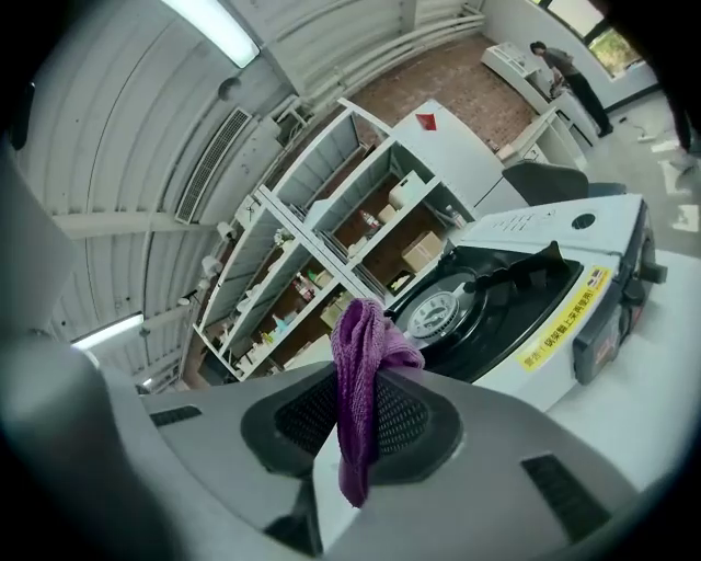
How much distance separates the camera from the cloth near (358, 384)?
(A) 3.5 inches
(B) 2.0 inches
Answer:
(A)
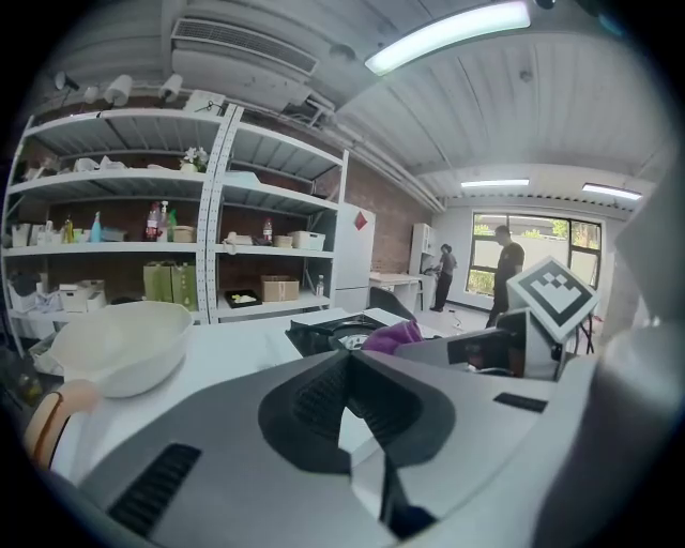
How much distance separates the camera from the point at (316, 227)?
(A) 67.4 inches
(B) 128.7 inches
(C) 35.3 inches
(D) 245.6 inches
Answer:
(A)
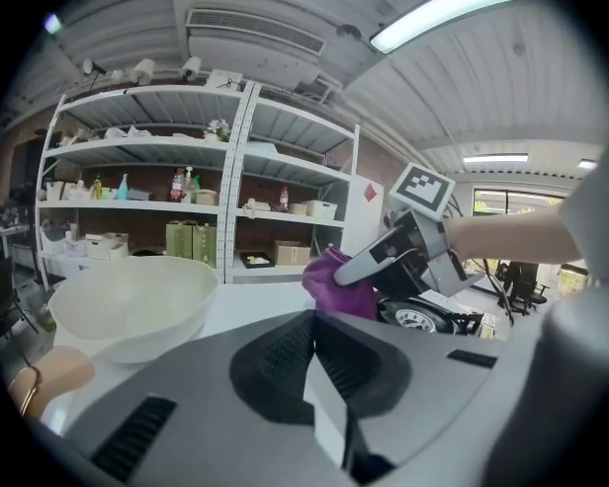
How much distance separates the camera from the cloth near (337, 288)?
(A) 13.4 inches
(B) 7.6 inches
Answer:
(B)
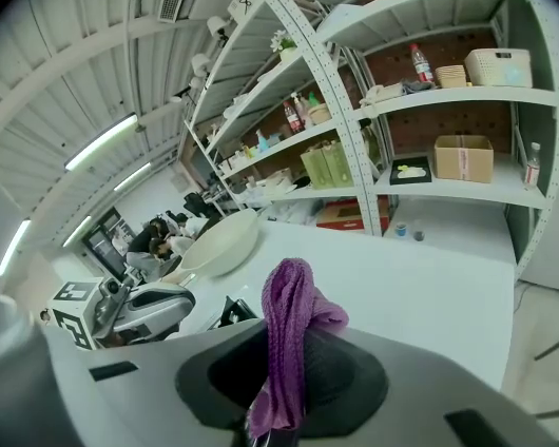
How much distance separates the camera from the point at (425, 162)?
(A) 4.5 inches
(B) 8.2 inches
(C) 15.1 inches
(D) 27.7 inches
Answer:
(D)
